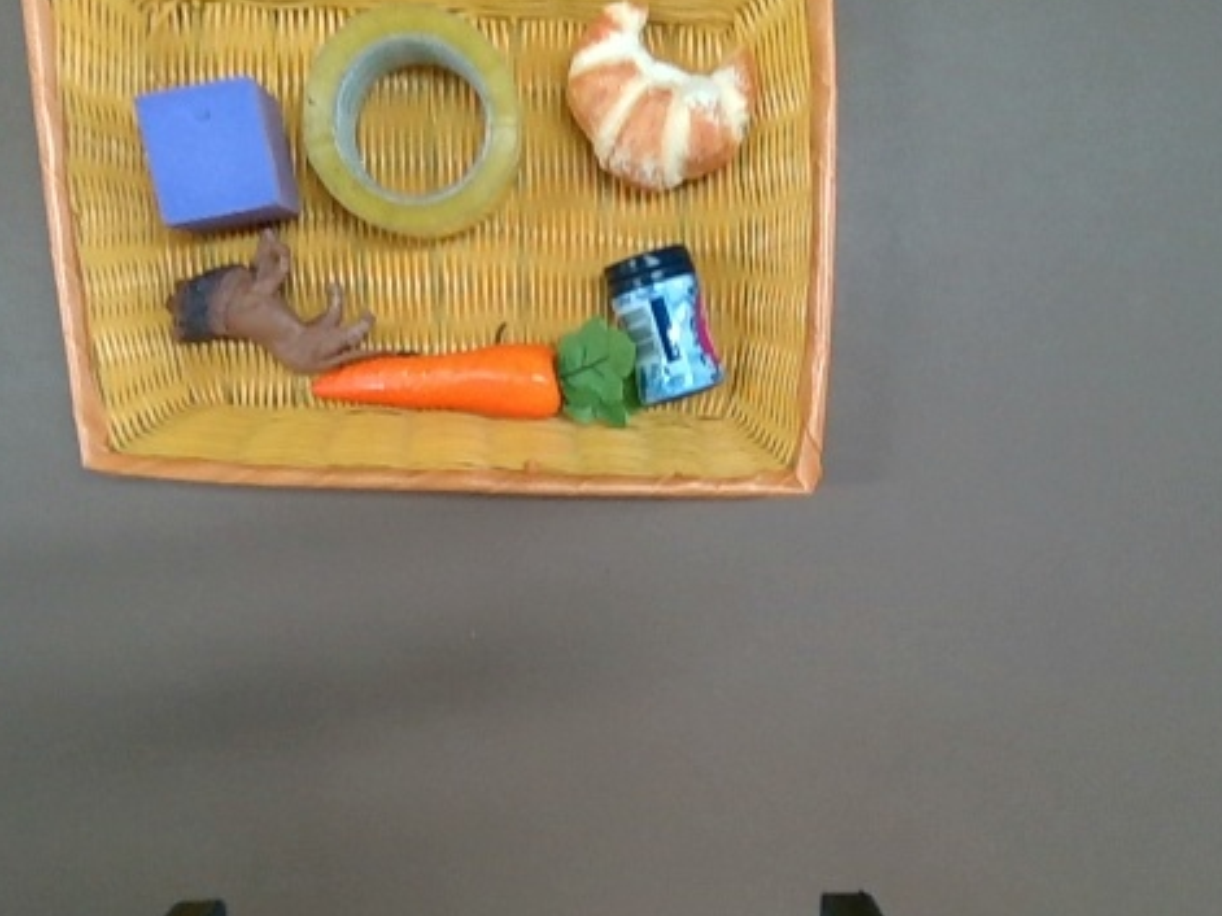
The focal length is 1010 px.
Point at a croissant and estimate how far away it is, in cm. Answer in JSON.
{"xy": [660, 125], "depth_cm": 51.8}
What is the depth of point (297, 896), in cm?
64.6
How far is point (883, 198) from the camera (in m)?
0.571
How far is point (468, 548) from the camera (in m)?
0.606
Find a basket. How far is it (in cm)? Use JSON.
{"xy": [149, 3], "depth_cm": 53.4}
